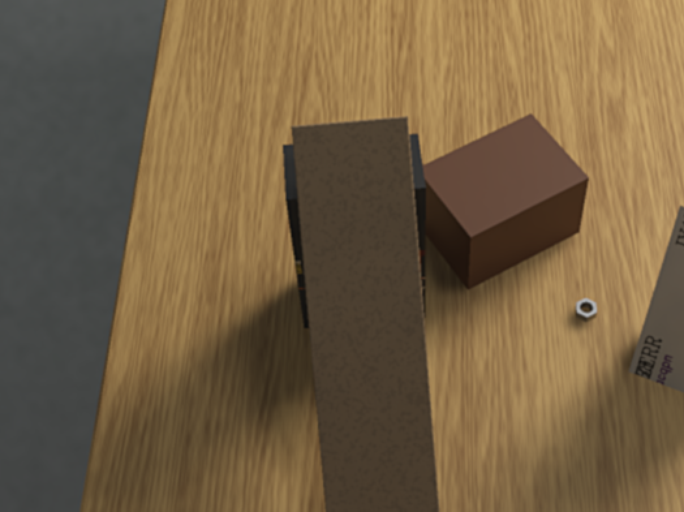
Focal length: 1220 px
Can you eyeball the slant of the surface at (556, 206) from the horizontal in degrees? 90°.
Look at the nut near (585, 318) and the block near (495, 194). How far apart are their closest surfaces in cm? 3.6 centimetres.
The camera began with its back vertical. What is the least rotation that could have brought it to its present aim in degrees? 55°.
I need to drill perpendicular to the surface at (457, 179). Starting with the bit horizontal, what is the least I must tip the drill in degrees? 90°.
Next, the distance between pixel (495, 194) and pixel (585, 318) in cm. 7.5 centimetres.
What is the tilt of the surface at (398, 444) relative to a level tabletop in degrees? 43°.
